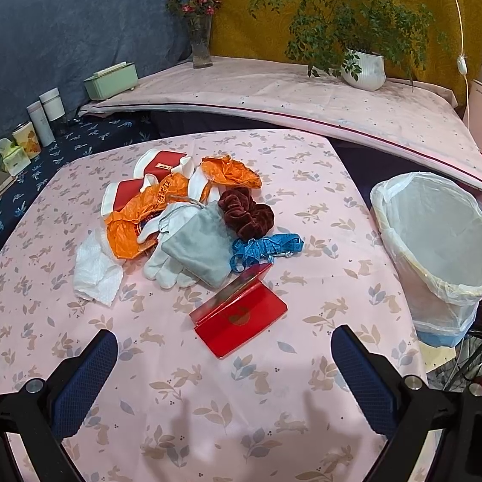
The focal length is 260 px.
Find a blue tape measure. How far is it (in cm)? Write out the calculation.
Pixel: (266, 248)
Endpoints: (231, 258), (300, 237)
Size in pixels = sqrt((300 - 231)**2 + (258 - 237)**2) = 72 px
True size ~ 8.4 cm
Distance from the camera = focal length * true size / size in pixels = 260 * 8.4 / 72 = 30.3 cm
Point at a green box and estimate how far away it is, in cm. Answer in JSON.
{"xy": [111, 82], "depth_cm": 78.1}
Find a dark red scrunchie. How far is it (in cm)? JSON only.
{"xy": [247, 216], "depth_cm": 29.4}
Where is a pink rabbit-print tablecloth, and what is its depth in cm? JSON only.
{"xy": [179, 402], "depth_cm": 21.1}
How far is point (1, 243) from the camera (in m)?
0.478
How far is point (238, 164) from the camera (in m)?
0.351
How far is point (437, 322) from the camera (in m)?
0.257
